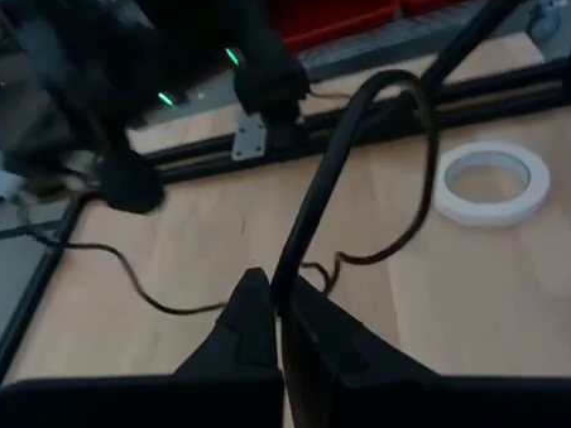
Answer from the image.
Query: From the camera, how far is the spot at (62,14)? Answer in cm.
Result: 23 centimeters
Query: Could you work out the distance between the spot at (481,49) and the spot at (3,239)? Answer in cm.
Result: 226 centimeters
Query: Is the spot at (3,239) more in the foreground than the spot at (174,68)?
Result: nope
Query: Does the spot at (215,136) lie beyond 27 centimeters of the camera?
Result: yep
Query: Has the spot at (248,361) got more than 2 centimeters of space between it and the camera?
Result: yep
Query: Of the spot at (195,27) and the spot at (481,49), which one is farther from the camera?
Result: the spot at (481,49)
